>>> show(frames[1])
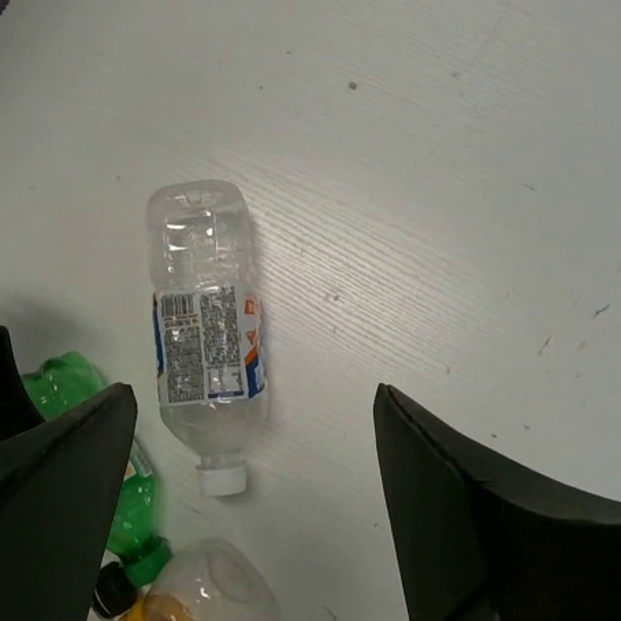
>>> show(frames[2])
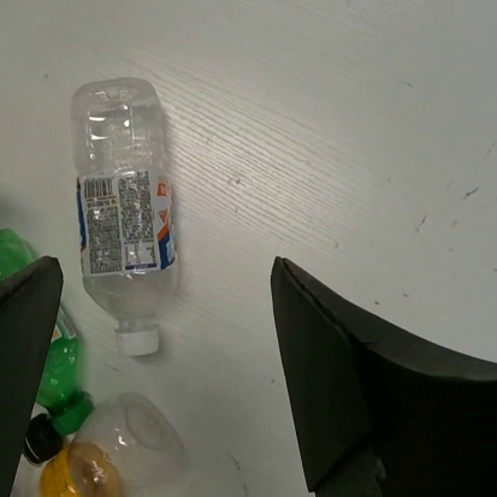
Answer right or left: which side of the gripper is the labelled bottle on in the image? Left
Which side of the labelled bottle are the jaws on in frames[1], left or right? Right
